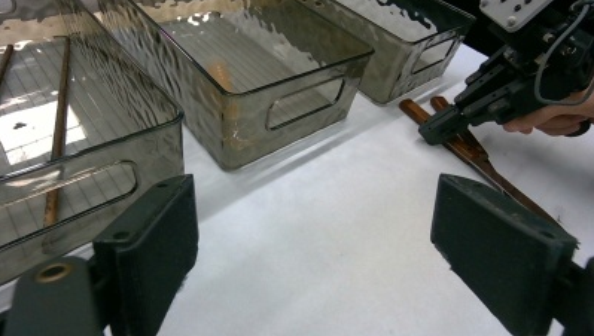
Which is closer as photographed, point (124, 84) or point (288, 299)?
point (288, 299)

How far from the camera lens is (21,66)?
0.29m

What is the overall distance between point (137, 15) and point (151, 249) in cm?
26.4

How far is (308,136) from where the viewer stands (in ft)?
1.01

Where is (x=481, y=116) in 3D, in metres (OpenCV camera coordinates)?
(0.163, -0.045, 0.287)

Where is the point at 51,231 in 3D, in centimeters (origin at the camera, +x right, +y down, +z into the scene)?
(-13.3, 3.4, 17.0)

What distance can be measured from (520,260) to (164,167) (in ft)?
0.60

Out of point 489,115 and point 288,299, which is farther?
point 489,115

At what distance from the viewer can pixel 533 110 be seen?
265mm

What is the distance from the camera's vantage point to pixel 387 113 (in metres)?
0.36

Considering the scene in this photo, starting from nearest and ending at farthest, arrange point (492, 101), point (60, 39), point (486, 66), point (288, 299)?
point (288, 299)
point (492, 101)
point (486, 66)
point (60, 39)

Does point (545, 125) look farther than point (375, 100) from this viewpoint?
No

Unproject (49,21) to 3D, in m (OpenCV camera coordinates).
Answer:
(-0.251, -0.149, 0.321)

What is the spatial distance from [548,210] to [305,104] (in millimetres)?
249

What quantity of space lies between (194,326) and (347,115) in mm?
237

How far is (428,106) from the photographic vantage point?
0.38 metres

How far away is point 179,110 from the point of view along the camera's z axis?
18.6 centimetres

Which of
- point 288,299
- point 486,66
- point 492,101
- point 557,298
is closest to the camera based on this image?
point 557,298

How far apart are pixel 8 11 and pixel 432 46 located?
42.1cm

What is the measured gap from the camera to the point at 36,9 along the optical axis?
1.014ft

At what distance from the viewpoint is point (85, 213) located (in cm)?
17.9

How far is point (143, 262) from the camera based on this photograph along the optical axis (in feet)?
0.21

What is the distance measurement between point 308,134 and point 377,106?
0.11 m
